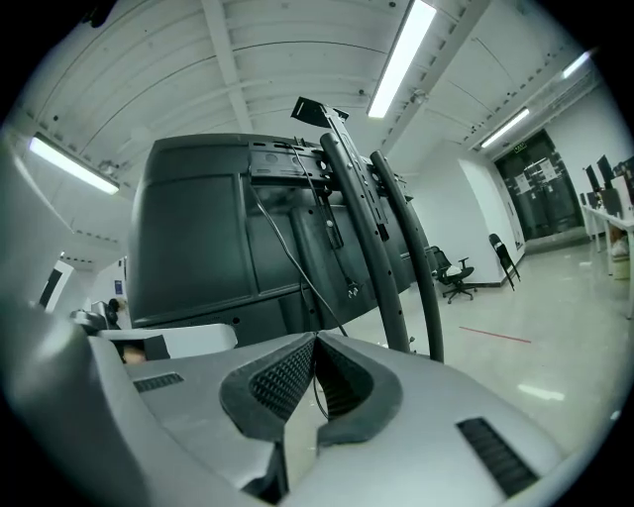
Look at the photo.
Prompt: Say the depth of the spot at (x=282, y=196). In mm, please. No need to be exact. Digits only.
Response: 384

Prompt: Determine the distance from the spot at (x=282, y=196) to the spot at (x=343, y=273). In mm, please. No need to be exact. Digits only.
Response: 261

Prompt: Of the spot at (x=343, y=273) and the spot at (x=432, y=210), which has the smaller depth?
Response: spot at (x=343, y=273)

